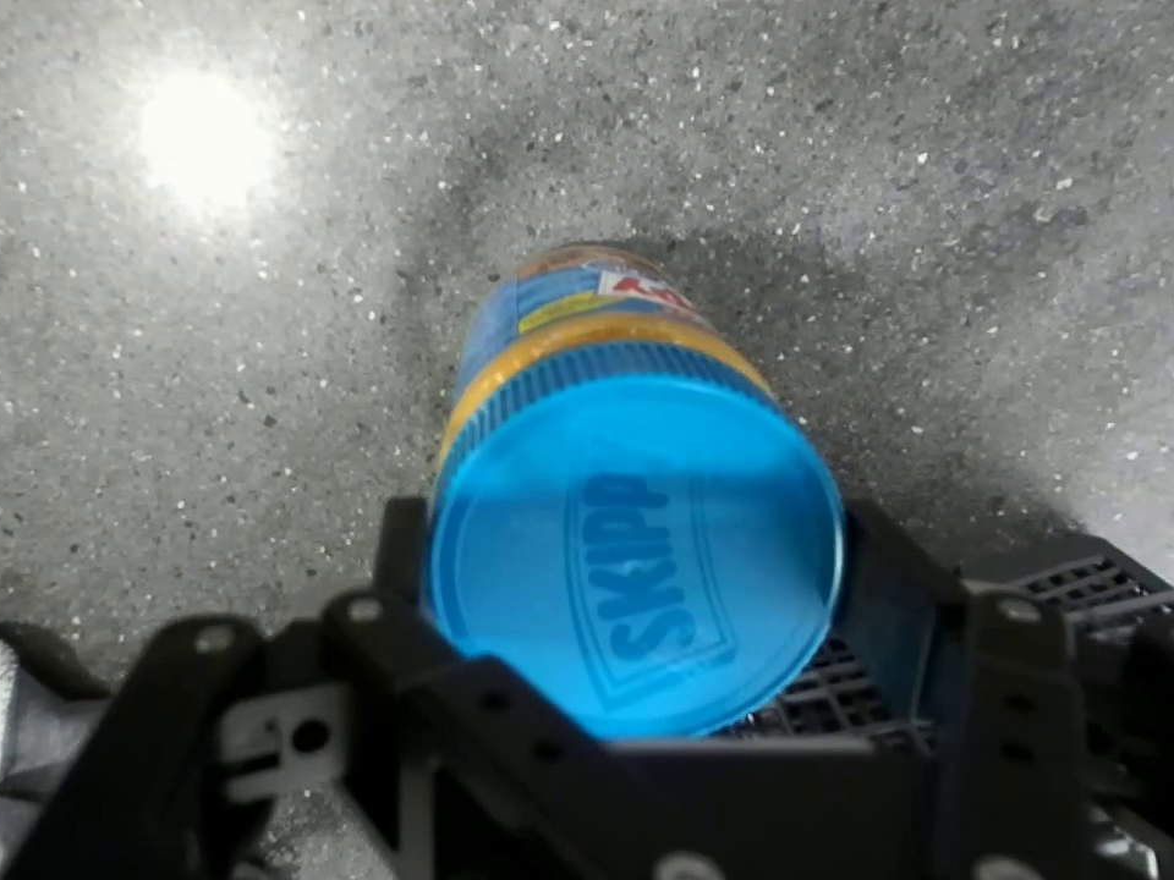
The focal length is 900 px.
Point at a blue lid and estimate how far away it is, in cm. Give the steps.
Position in the image: (638, 545)
Opposite edges: (466, 426), (816, 648)
Size in the image = √((816 − 466)² + (648 − 426)²) = 414 px
Real size ≈ 7.3 cm
Depth = focal length × real size ÷ size in the image = 900 × 7.3 ÷ 414 = 15.9 cm
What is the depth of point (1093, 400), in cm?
27.5
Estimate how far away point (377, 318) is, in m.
0.278
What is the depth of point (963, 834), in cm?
7.4
